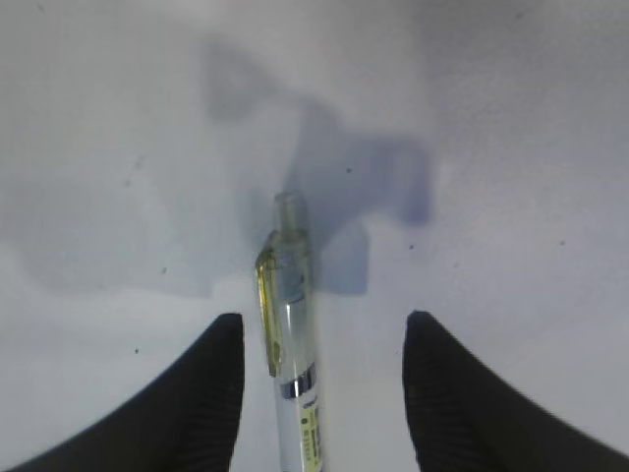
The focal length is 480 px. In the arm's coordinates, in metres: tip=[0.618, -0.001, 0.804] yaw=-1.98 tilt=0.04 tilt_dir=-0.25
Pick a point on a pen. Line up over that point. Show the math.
Pen: pixel (292, 335)
Where the gripper would land: (323, 297)
Error right in the image: about -0.009 m
Error up in the image: about -0.007 m
Image right, in the arm's axes = (cos(yaw), sin(yaw)) = (cos(-1.98), sin(-1.98)) = (-0.398, -0.917)
Image up, in the arm's axes = (-sin(yaw), cos(yaw)) = (0.917, -0.398)
Move = error right * image right + error up * image up = -0.009 * (-0.398, -0.917) + (-0.007) * (0.917, -0.398) = (-0.003, 0.011) m
New position = tip + move = (0.618, -0.001) + (-0.003, 0.011) = (0.615, 0.010) m
Length of the move = sqrt((-0.003)^2 + 0.011^2) = 0.011 m
Already lined up (within 0.02 m)? 0.011 < 0.02, so yes
